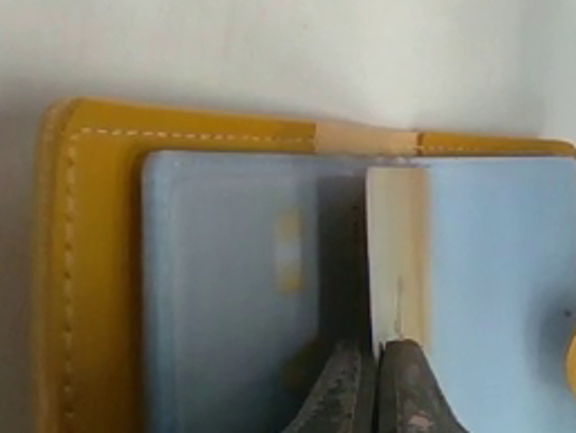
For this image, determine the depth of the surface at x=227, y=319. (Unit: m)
0.131 metres
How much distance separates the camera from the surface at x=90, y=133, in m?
0.122 metres
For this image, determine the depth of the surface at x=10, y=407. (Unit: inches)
4.7 inches
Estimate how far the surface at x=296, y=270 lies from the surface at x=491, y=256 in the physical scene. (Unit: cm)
6.8 centimetres
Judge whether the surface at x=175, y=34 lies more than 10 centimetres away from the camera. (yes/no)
yes
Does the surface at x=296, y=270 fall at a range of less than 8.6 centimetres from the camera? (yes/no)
no
